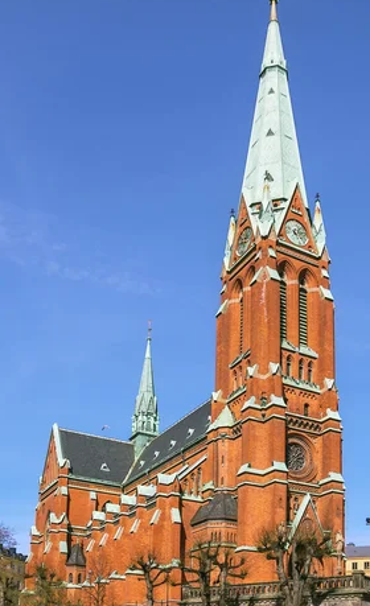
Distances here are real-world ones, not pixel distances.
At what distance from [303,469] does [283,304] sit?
40.9 ft

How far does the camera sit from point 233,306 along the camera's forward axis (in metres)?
65.3

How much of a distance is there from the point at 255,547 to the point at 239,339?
17278mm

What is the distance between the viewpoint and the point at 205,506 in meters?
59.0

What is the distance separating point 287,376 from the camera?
2337 inches

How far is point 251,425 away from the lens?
56.3m

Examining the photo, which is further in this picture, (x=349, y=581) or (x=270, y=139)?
(x=270, y=139)

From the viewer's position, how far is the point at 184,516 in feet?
206

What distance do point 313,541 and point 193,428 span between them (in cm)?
3232

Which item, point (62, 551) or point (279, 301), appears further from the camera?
point (62, 551)

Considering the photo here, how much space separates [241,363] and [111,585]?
70.4 feet

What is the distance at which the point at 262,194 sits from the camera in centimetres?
6626

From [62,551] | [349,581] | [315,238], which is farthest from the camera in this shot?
[62,551]

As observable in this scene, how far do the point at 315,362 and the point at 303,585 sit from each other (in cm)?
2560

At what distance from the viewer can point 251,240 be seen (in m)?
64.4

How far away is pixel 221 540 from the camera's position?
2166 inches

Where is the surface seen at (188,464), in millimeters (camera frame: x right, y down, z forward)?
(287, 13779, 68865)

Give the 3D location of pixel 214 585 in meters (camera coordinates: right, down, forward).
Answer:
(1.87, 17.71, 50.52)

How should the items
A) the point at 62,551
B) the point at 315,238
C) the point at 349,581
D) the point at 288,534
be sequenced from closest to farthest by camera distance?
the point at 349,581 → the point at 288,534 → the point at 315,238 → the point at 62,551

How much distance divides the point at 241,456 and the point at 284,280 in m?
14.1

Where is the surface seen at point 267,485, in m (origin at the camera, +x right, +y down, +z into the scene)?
(5.61, 12.38, 54.62)

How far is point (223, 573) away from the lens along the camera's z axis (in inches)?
1849

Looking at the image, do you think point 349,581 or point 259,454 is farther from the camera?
point 259,454
